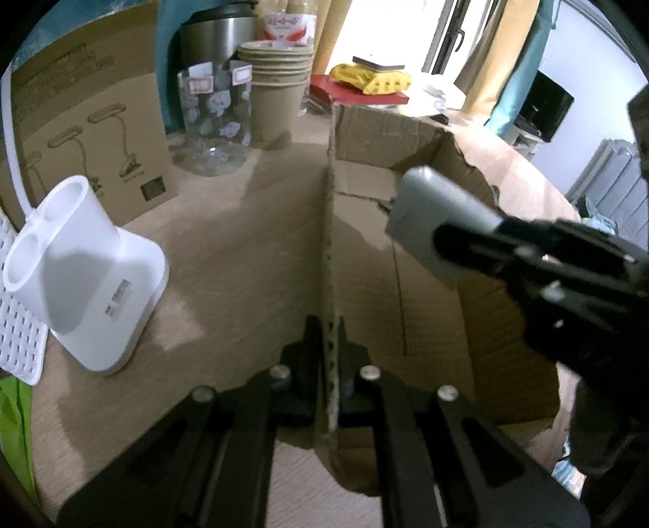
[request] What is the range offset of the surface at (463, 297) behind the charger located at (430, 211)? Give it in m.
[reply] 0.053 meters.
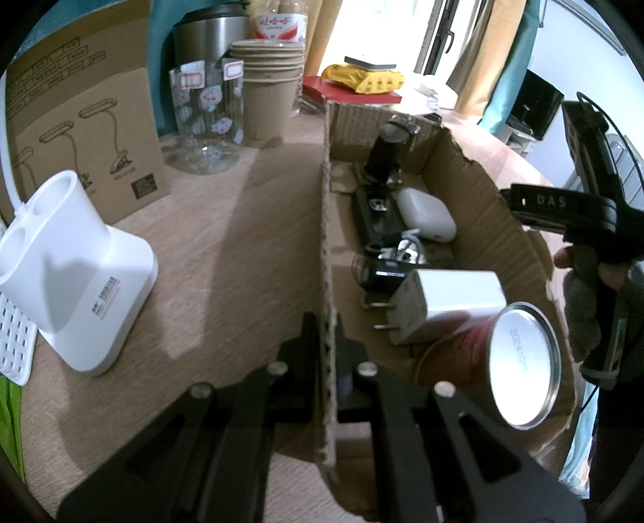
[request] What is the range offset of the white case located at (427, 215) behind the red can located at (495, 362)? Give it in m.
[reply] 0.095 meters.
